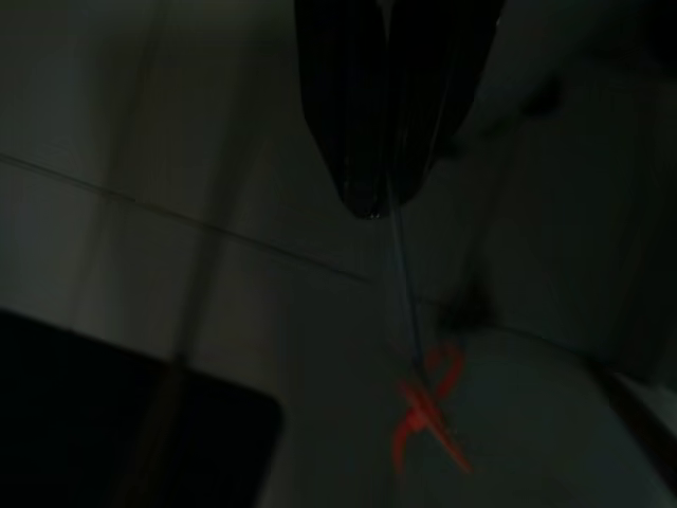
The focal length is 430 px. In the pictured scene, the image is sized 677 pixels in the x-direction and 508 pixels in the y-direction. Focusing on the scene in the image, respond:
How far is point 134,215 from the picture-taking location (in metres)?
0.781

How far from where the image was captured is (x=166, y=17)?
2.761ft

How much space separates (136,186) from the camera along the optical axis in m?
0.790

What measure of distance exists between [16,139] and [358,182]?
3.182 feet

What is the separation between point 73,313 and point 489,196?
783mm

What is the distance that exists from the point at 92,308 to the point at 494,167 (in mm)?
777

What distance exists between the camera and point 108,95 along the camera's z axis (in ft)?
2.688

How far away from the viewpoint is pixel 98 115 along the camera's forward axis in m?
0.813

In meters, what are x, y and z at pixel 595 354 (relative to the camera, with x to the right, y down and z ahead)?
(0.462, 0.189, 0.769)

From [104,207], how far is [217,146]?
238mm

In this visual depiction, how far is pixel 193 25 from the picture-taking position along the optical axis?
2.747ft

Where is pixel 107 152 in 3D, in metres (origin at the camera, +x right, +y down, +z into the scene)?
(-0.435, -0.180, 0.802)

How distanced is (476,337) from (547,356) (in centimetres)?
13.7

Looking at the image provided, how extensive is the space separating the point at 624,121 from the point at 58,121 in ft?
3.571

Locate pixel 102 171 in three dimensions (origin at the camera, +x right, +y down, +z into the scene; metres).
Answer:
(-0.441, -0.143, 0.796)

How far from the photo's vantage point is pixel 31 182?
0.797 metres

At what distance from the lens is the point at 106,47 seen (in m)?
0.836

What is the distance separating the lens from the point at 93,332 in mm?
762
